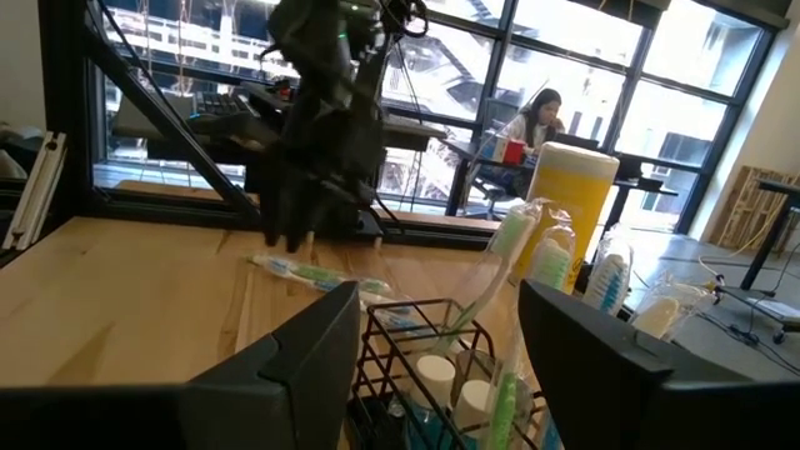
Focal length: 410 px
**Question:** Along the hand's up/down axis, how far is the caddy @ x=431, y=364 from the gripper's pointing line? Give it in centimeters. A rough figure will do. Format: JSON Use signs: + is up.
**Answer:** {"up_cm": -10}

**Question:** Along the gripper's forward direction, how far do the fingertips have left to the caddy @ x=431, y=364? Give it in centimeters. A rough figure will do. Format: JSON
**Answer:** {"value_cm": 9}

